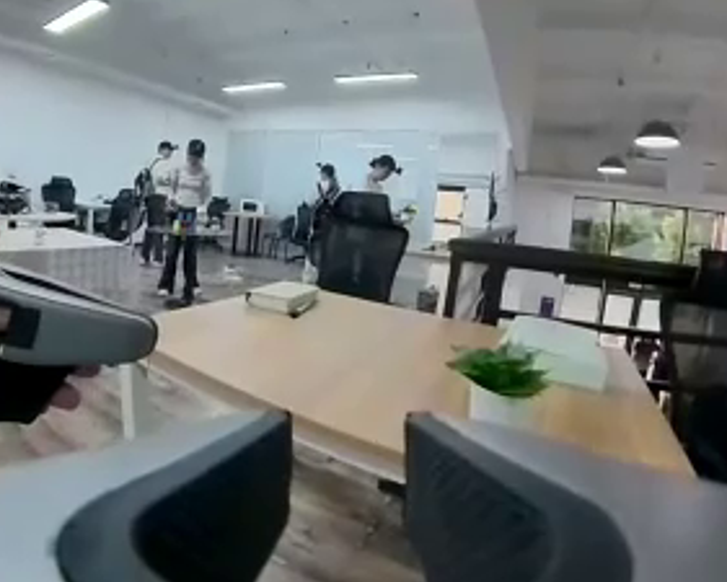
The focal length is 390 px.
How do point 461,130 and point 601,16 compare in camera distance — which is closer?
point 601,16

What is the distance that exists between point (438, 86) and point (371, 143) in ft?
4.566

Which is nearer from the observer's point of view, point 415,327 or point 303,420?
point 303,420

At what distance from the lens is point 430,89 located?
545.8 centimetres

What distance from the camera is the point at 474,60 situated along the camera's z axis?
197.88 inches

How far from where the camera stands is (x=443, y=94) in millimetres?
5418

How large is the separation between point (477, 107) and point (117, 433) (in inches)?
228.99

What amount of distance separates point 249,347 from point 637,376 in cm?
94.3

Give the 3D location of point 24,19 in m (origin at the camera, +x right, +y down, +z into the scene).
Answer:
(-4.328, -3.254, 3.166)

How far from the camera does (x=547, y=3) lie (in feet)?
10.898

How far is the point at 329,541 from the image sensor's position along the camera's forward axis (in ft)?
3.999

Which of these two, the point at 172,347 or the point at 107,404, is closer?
the point at 172,347

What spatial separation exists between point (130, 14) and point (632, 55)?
6935mm

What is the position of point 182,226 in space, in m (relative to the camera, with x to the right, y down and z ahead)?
(-1.648, -0.555, 3.290)

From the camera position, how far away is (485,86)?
518.5 centimetres

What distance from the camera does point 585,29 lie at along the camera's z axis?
364.9 centimetres

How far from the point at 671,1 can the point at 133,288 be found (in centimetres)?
650.3

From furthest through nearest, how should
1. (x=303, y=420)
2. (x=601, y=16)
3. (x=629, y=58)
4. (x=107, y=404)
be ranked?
(x=629, y=58) > (x=601, y=16) > (x=107, y=404) > (x=303, y=420)

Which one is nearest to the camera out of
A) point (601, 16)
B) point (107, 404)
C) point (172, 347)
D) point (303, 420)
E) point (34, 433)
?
point (303, 420)

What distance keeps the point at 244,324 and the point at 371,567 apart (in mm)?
863

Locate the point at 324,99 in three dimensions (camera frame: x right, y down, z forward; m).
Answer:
(-0.644, -3.186, 5.949)

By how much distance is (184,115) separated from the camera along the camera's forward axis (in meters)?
6.068

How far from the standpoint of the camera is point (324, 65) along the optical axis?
226.55 inches
